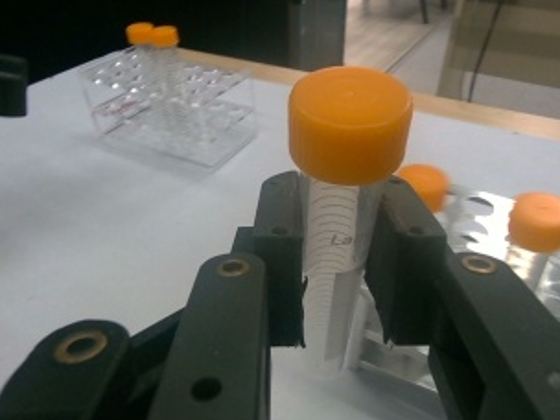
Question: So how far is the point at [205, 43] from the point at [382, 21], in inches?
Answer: 89.8 in

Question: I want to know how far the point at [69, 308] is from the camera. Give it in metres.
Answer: 0.271 m

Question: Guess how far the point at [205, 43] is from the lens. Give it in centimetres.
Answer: 142.9 cm

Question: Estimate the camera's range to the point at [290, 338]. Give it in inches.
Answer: 3.2 in

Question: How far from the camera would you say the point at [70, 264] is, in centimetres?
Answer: 30.1 cm

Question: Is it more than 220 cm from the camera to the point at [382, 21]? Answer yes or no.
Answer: yes

